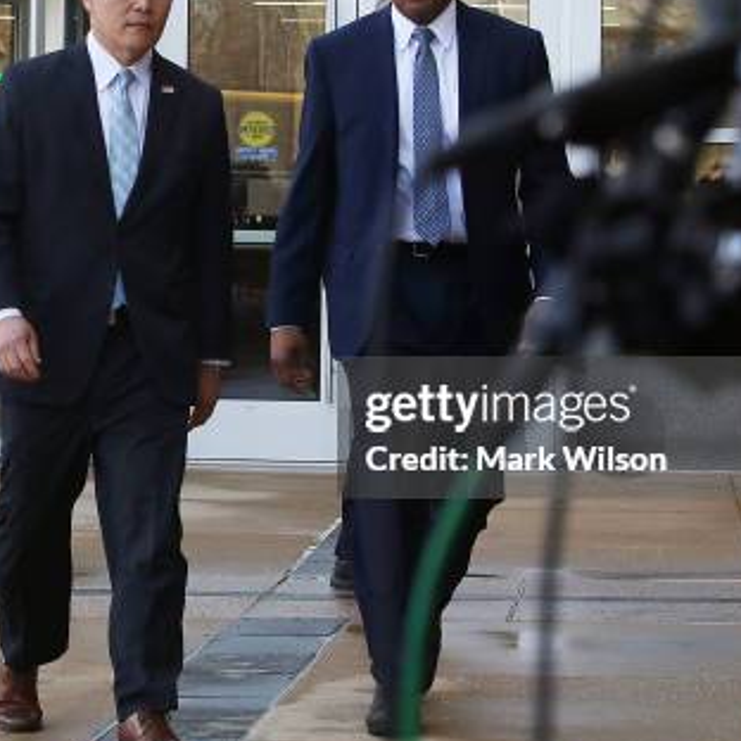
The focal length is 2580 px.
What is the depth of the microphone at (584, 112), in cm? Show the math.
Opposite edges: (432, 162), (735, 69)
Real size parallel to the image plane ≈ 24.5 cm
Apparent size = √((735 − 432)² + (162 − 69)²) = 317 px
Depth = focal length × real size / apparent size = 2580 × 24.5 / 317 = 199.4 cm
